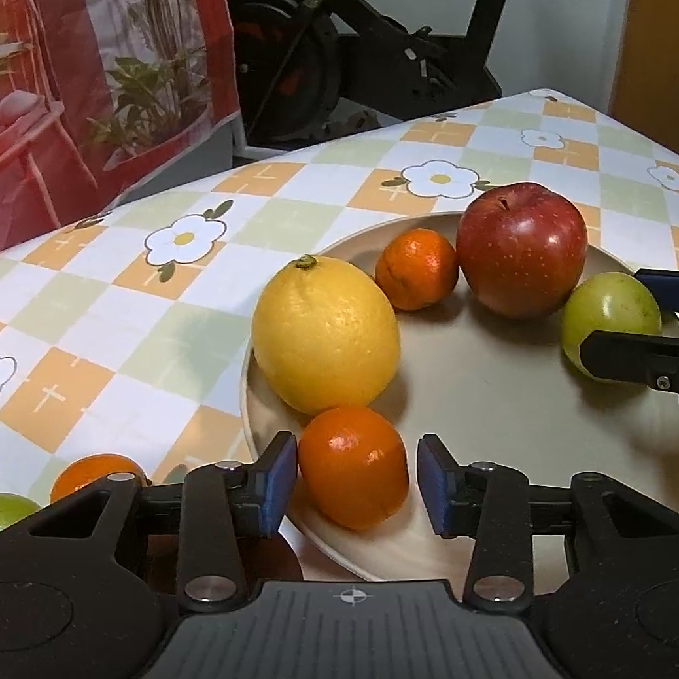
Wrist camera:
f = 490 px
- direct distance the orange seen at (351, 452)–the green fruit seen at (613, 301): 12.1 centimetres.
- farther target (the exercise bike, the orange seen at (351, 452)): The exercise bike.
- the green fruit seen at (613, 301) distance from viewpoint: 18.0 centimetres.
